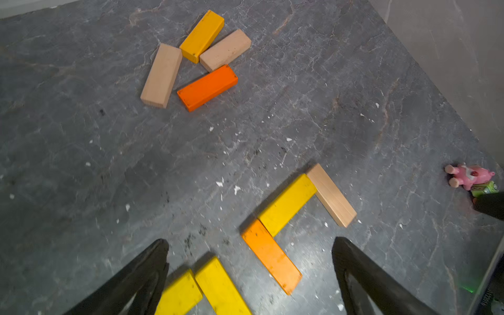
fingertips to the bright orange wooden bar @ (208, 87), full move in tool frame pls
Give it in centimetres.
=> 6.3 centimetres left; 4.9 centimetres up; 20.9 centimetres forward.
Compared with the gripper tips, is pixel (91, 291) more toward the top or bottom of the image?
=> Bottom.
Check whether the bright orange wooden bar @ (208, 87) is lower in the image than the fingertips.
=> No.
